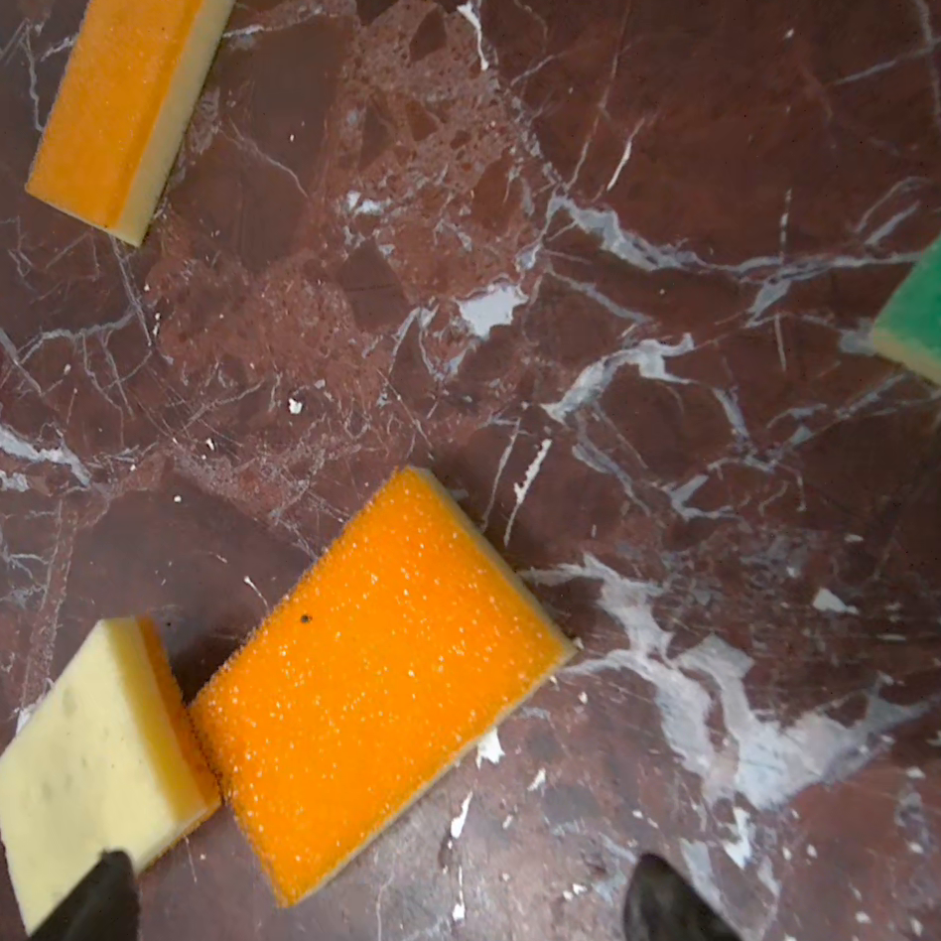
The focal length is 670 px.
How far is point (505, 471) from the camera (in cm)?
20.5
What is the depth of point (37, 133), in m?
0.35
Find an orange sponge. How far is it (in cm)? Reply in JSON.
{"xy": [407, 646], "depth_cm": 19.3}
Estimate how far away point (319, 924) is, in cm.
22.0
